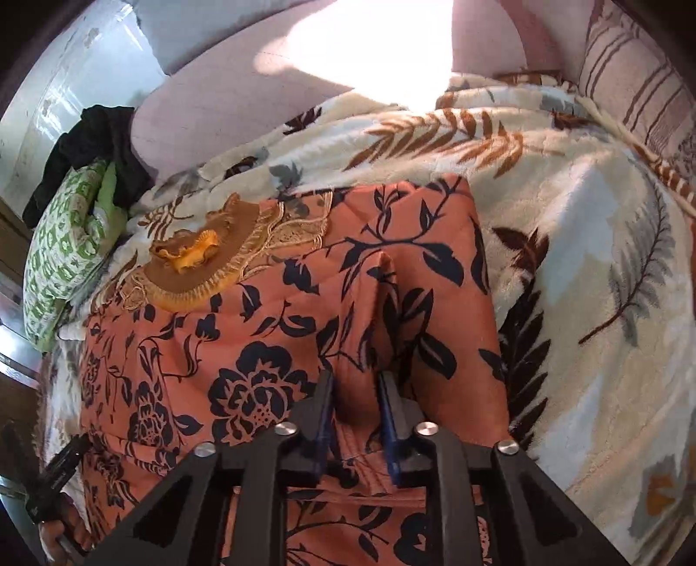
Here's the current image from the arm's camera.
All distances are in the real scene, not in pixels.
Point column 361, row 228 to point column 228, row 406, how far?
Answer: about 14.0 cm
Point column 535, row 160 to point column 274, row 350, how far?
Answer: about 24.4 cm
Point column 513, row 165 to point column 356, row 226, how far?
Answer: about 13.9 cm
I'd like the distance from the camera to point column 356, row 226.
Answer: about 17.5 cm
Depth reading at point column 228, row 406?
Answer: about 14.1 cm
